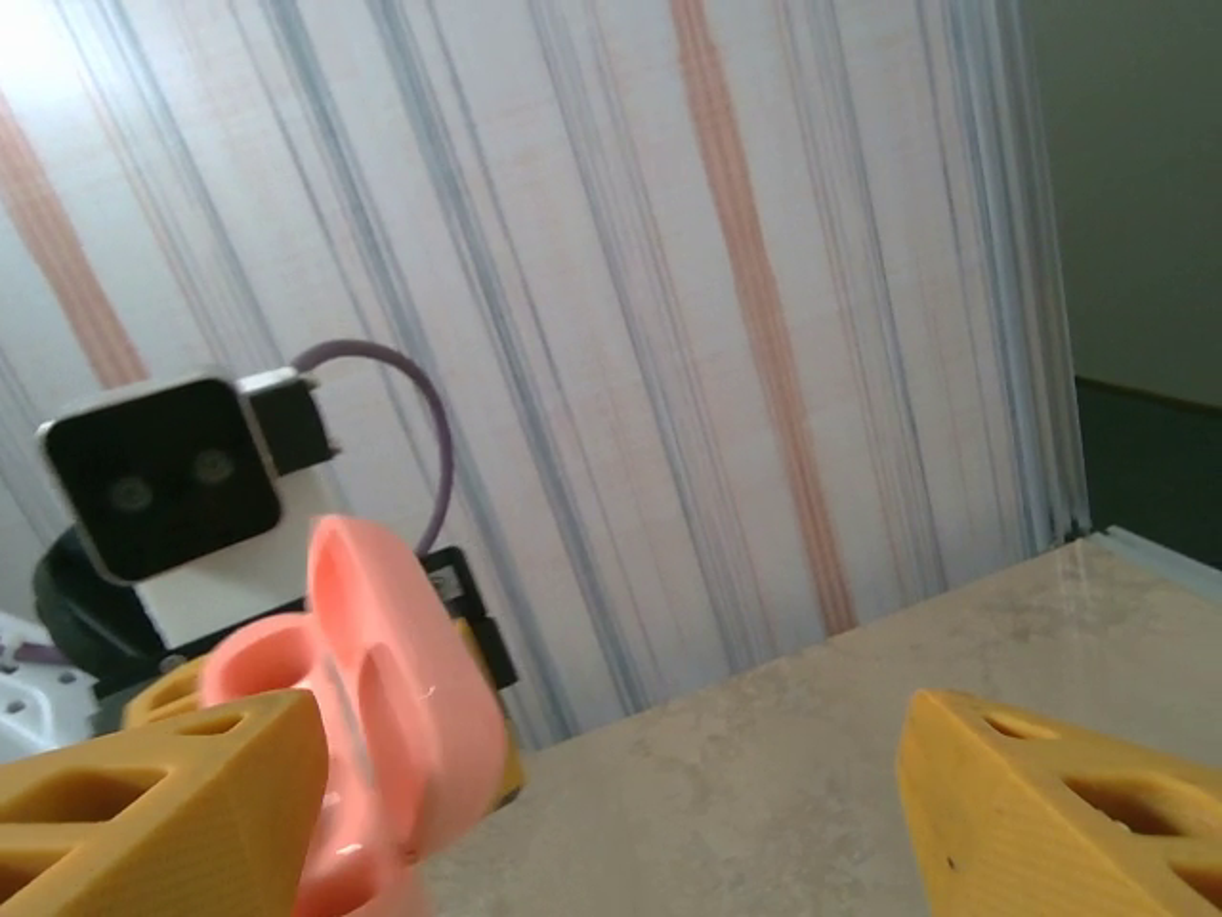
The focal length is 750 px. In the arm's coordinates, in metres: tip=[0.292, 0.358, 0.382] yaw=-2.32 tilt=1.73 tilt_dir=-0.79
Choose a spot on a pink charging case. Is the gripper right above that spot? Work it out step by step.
Pink charging case: at (413, 725)
Going straight down, the gripper lands: below the image
Offset right in the image: about -0.024 m
Offset up in the image: about -0.001 m
Image right, in the arm's axes = (cos(yaw), sin(yaw)) = (cos(-2.32), sin(-2.32)) = (-0.681, -0.732)
Image up, in the arm's axes = (-sin(yaw), cos(yaw)) = (0.732, -0.681)
Move = offset right * image right + offset up * image up = -0.024 * (-0.681, -0.732) + (-0.001) * (0.732, -0.681) = (0.016, 0.018) m
Target = tip + move = (0.292, 0.358) + (0.016, 0.018) = (0.308, 0.376) m
Distance to move = sqrt(0.016^2 + 0.018^2) = 0.024 m
Lined up (within 0.02 m)? 0.024 >= 0.02, so no
